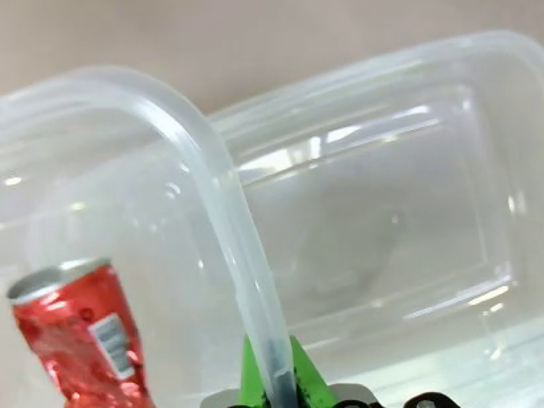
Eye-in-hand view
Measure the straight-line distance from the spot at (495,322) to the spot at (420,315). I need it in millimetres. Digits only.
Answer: 65
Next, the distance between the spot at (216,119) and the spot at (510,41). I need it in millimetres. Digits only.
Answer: 227
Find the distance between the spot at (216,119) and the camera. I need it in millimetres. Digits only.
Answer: 346
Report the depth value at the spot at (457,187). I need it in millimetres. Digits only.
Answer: 337
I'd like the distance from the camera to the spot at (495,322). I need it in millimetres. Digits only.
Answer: 350
